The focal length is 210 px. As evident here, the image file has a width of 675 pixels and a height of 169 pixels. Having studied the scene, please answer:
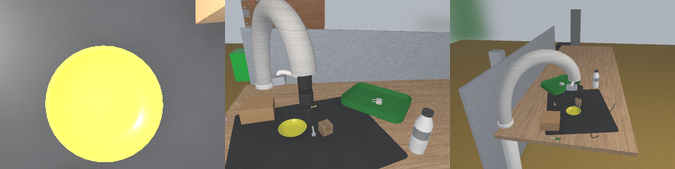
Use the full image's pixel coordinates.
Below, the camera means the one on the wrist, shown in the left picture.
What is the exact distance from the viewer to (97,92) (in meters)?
0.176

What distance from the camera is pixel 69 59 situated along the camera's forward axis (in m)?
0.162

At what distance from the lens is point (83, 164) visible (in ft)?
0.602

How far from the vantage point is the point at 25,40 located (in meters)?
0.179

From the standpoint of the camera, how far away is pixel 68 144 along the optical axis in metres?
0.166

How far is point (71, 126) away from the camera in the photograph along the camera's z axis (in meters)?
0.174

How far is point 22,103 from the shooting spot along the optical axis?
181 mm

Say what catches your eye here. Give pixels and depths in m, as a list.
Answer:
- bowl [103, 103]: 0.177 m

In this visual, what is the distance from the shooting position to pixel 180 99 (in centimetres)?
18.0
